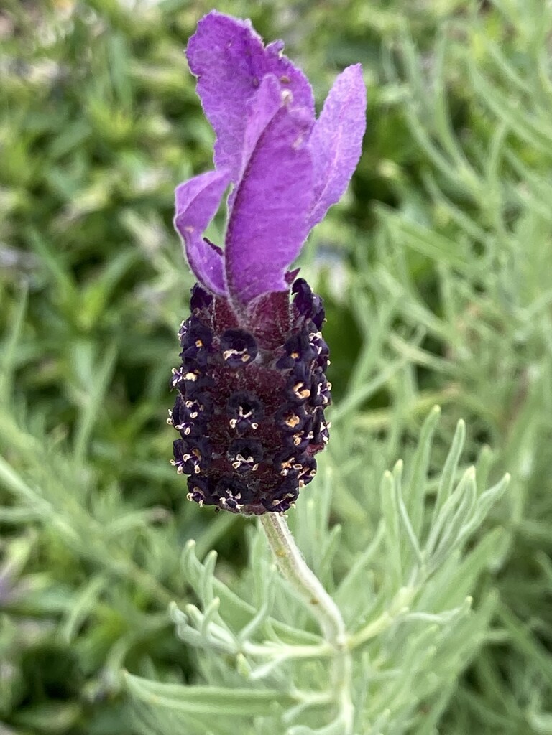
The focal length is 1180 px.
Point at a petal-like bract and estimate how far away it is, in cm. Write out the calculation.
Location: (269, 197)
Endpoints: (255, 297), (275, 79)
Size in the image = √((275 - 255)² + (297 - 79)²) = 219 px
Actual size ≈ 2.1 cm
Depth = focal length × actual size / size in the image = 1180 × 2.1 / 219 = 11.3 cm
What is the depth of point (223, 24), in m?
0.116
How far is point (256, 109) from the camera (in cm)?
10.8
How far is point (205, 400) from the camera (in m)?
0.126
